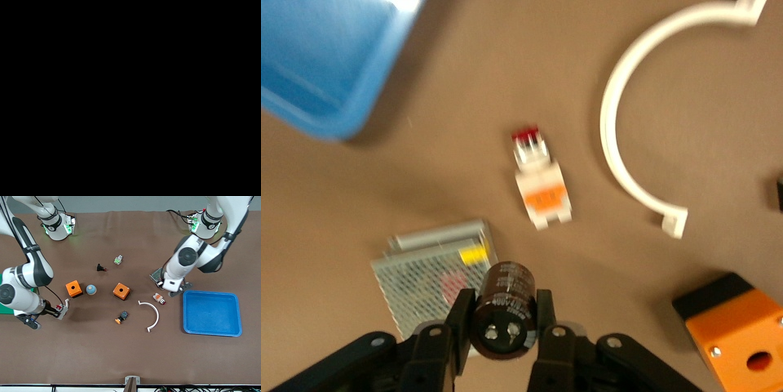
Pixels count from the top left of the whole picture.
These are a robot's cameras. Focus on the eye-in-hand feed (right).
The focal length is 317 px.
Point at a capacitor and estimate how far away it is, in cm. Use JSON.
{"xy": [503, 306], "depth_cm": 13.5}
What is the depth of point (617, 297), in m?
0.319
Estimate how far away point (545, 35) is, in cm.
25.0
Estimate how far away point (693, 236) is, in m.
0.300
